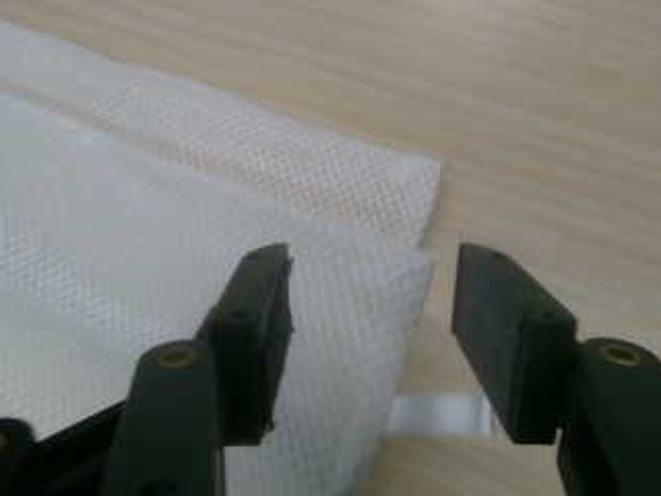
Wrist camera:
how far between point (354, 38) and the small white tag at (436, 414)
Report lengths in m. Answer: about 0.177 metres
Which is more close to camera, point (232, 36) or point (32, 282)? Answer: point (32, 282)
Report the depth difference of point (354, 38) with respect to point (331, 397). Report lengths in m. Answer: about 0.055 metres
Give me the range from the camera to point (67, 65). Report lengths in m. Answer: about 0.223 metres
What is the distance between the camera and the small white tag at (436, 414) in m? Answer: about 0.172 metres
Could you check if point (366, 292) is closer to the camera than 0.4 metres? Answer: yes
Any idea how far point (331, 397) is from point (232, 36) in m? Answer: about 0.179 metres
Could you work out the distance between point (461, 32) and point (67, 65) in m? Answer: about 0.196 metres
